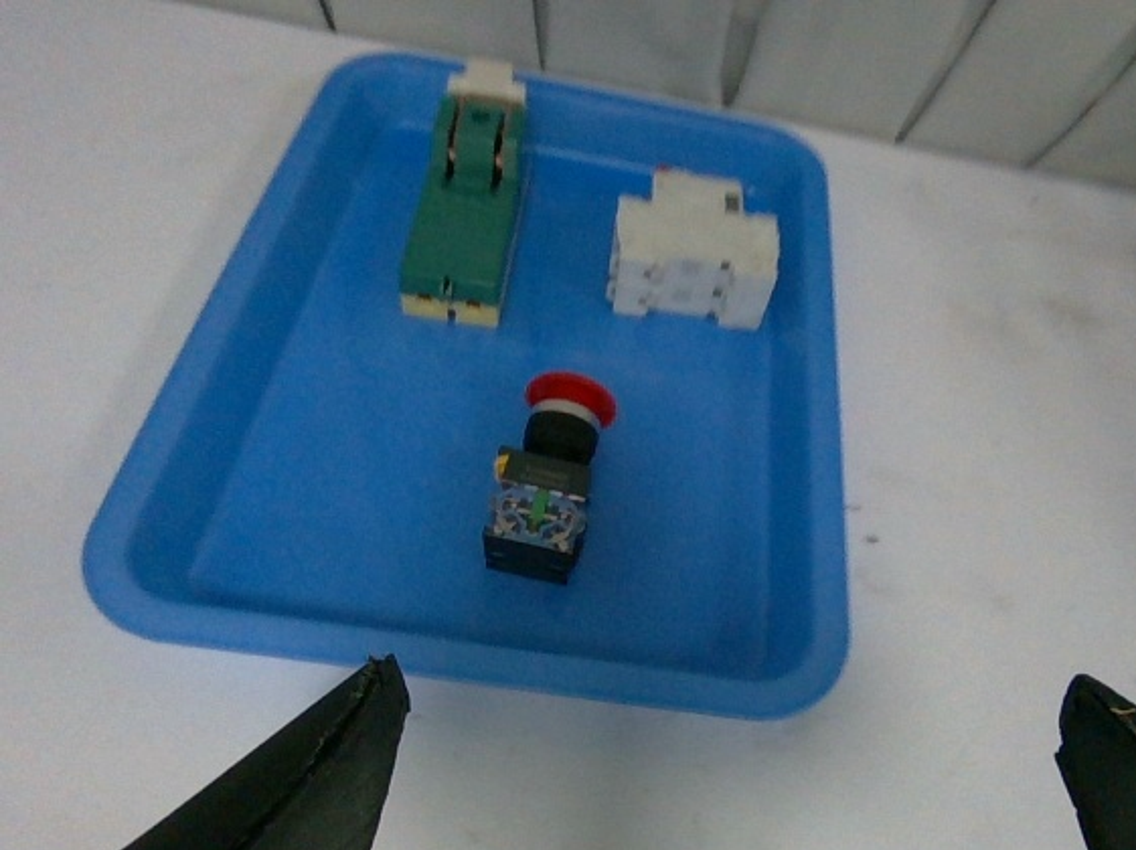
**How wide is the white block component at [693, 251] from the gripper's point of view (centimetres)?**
7.6

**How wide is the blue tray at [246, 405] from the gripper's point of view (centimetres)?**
25.8

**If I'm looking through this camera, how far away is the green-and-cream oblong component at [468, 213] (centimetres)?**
37.2

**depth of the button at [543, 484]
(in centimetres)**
29.8

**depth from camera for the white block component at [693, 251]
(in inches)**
14.5

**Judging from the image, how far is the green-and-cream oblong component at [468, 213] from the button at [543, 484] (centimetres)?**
15.3

